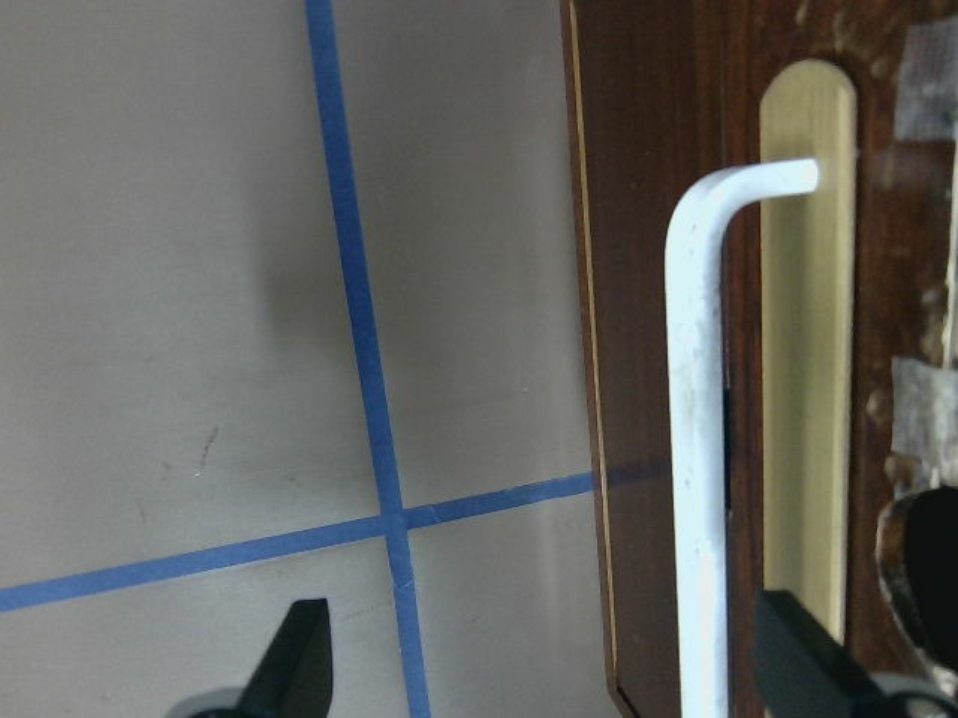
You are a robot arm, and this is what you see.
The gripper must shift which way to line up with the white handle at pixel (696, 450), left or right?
right
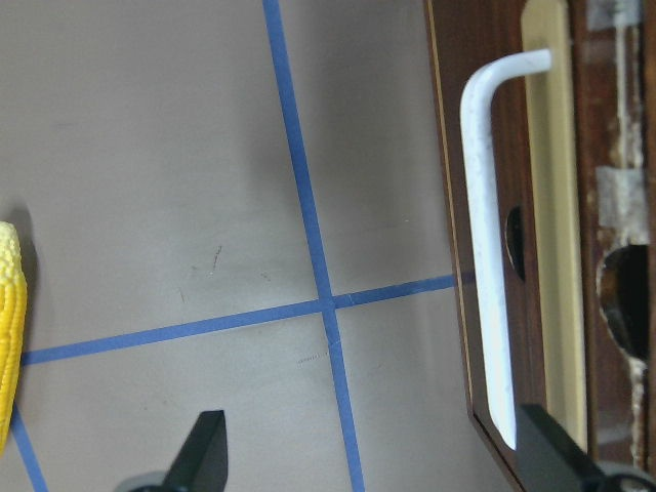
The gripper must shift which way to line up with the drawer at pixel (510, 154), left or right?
right
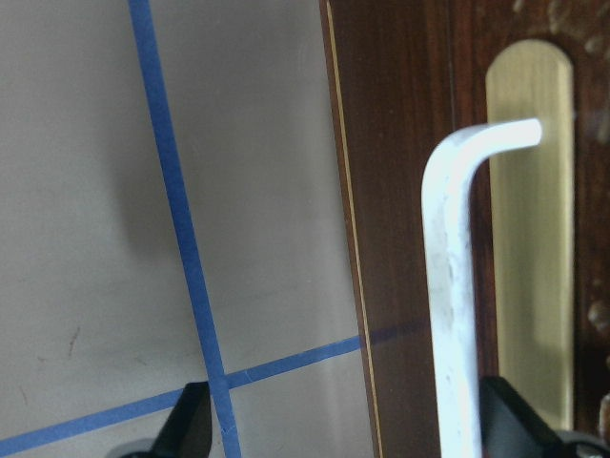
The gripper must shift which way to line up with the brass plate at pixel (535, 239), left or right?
right
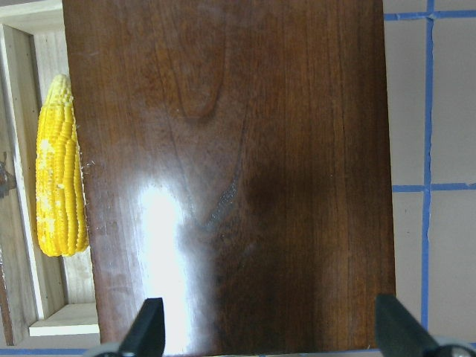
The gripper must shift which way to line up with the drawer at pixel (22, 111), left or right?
left
